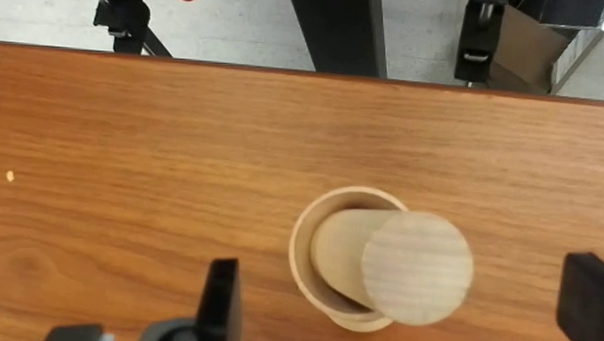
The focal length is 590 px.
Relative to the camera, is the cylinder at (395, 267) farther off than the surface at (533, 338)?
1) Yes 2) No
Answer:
2)
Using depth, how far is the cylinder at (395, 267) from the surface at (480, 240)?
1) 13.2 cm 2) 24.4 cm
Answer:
1)
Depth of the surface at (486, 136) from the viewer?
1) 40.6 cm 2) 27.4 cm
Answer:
2)
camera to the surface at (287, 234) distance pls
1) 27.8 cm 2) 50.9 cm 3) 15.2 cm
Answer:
1)
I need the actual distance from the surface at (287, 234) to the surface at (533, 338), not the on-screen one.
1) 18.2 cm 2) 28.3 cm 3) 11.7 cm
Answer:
3)
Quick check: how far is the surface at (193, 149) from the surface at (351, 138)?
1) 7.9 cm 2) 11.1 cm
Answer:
1)
